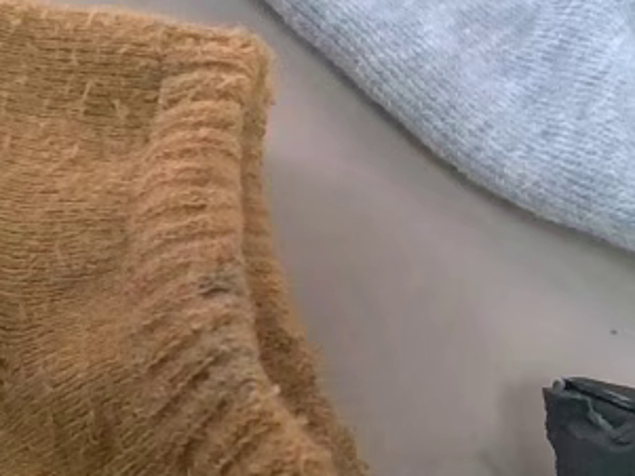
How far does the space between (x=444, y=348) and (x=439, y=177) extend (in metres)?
0.029

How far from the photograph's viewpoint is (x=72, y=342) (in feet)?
0.281

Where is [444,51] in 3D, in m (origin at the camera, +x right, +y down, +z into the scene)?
(0.019, -0.028, 0.135)

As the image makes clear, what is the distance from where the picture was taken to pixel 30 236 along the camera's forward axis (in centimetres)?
9.1

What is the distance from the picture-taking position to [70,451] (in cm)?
8.2

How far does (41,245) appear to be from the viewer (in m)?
0.091

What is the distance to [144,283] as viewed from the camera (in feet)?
0.282

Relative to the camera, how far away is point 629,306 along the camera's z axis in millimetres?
125

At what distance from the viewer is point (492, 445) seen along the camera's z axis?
110 millimetres

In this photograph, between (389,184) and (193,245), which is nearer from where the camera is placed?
(193,245)

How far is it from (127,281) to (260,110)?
0.028 m

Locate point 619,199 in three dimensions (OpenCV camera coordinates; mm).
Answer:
(41, -5, 124)

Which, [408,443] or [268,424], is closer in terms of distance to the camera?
[268,424]

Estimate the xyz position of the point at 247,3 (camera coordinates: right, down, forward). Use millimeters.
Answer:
(-12, -39, 145)

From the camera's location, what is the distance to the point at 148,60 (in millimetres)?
100

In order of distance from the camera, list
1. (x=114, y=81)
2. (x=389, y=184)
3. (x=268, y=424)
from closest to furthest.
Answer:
(x=268, y=424) < (x=114, y=81) < (x=389, y=184)

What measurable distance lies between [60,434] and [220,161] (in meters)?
0.034

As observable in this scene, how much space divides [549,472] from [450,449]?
0.51 inches

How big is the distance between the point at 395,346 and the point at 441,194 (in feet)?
0.088

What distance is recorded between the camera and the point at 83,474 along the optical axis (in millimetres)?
81

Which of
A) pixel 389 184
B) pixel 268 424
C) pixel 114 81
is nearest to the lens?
pixel 268 424

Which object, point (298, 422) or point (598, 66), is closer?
point (298, 422)
